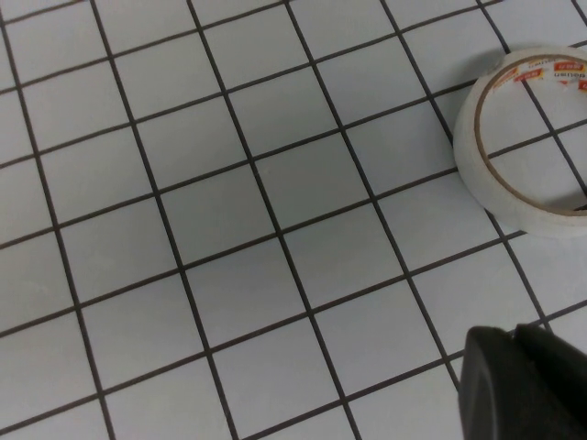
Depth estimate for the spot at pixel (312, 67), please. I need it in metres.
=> 0.310
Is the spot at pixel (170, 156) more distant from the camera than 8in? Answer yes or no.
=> yes
